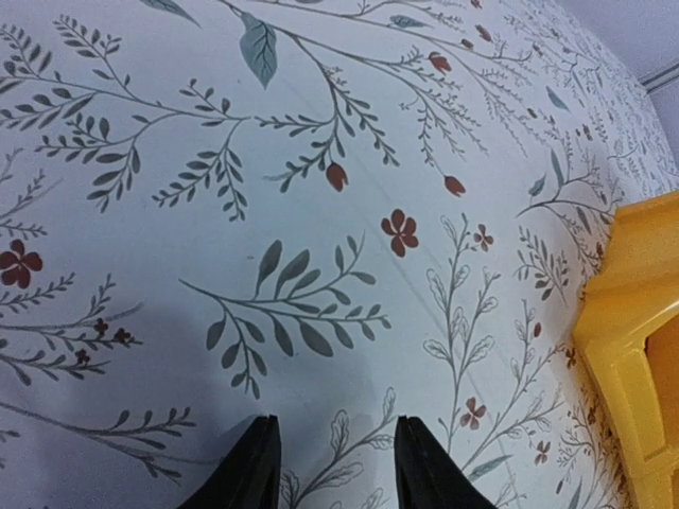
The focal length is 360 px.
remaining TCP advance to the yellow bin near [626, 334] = 34 millimetres
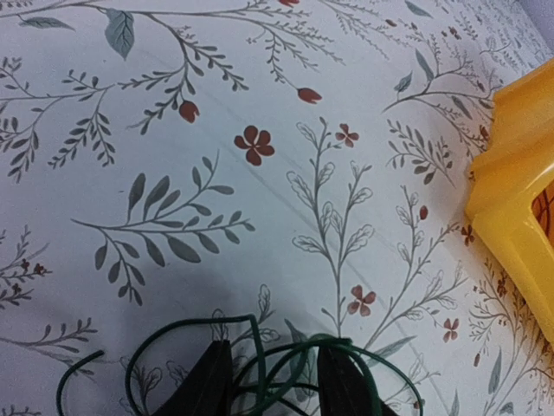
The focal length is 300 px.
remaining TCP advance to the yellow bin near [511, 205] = 30 millimetres
